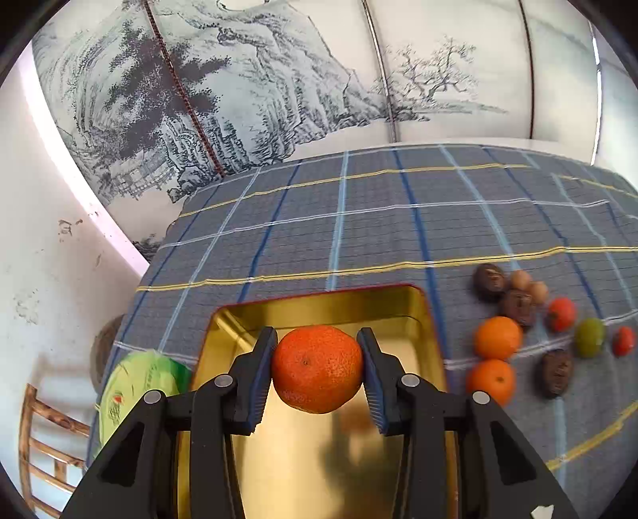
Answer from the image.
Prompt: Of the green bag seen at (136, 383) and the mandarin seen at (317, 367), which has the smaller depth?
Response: The mandarin.

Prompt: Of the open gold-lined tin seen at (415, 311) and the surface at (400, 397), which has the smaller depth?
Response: The surface at (400, 397).

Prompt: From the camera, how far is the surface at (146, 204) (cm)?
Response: 65.2 centimeters.

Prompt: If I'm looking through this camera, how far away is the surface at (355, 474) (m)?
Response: 0.130 meters.

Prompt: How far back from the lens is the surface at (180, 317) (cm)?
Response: 28.1 centimeters.

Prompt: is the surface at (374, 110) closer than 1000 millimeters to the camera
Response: Yes.

